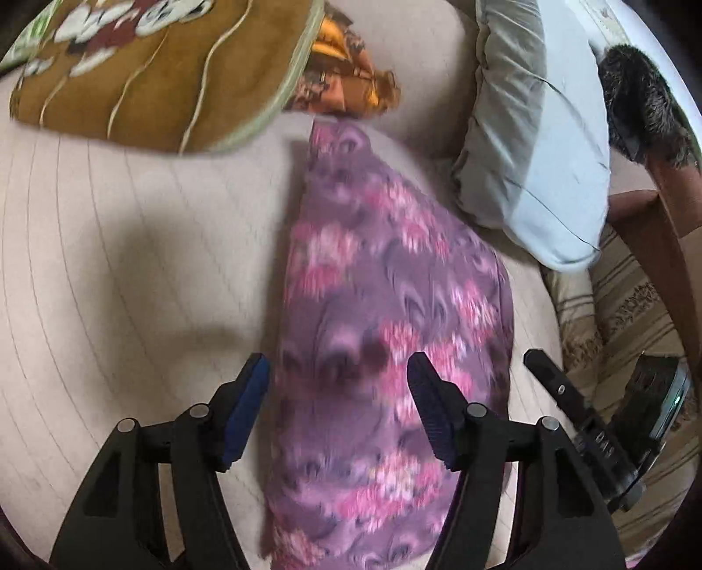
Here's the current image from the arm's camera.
Input: Which lies at the greater depth: pixel (382, 137) or pixel (269, 246)?
Output: pixel (382, 137)
Input: Out of pixel (416, 172) and pixel (109, 255), which one is the farther away?
Output: pixel (416, 172)
Input: How far into the scene is pixel (344, 225), counting from the camera?
Output: approx. 7.1 inches
Input: What distance is pixel (533, 337) from the camera at?
Output: approx. 13.3 inches
Input: Is pixel (255, 316) out past 9 inches from the camera?
Output: no
Input: Can you estimate how far pixel (382, 137) is from pixel (416, 172)?
Output: approx. 2.6 inches
